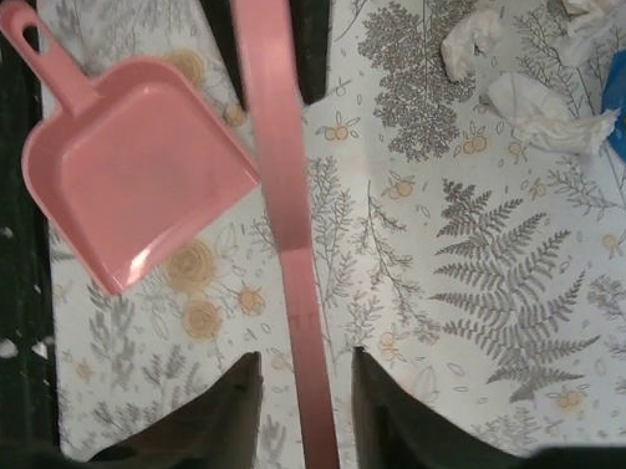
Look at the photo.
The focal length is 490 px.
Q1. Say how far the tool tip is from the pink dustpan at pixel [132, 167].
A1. 11.1 in.

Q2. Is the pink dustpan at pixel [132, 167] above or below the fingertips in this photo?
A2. Above.

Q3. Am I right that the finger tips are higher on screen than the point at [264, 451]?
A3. Yes.

